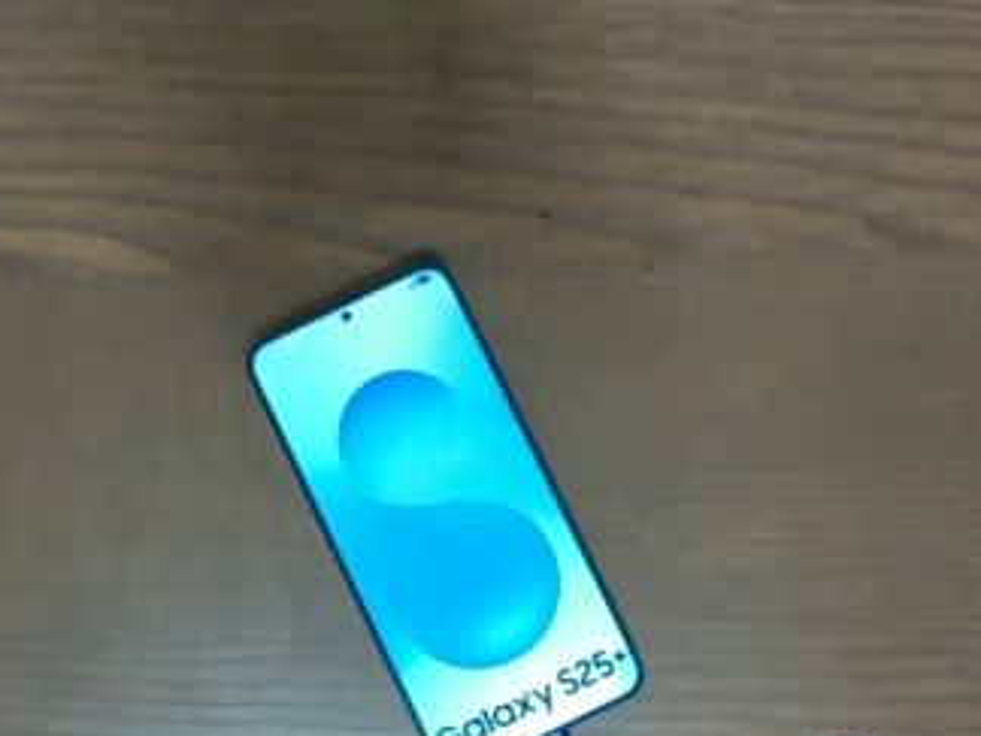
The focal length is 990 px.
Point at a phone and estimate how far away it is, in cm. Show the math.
Position in the image: (495, 619)
Edge pixels: (336, 301), (547, 731)
Size in pixels = √((547 - 336)² + (731 - 301)²) = 479 px
True size ≈ 15.7 cm
Distance from the camera = focal length × true size / size in pixels = 990 × 15.7 / 479 = 32.4 cm
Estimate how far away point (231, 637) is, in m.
0.328
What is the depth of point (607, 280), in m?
0.340
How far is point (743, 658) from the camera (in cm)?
33.0
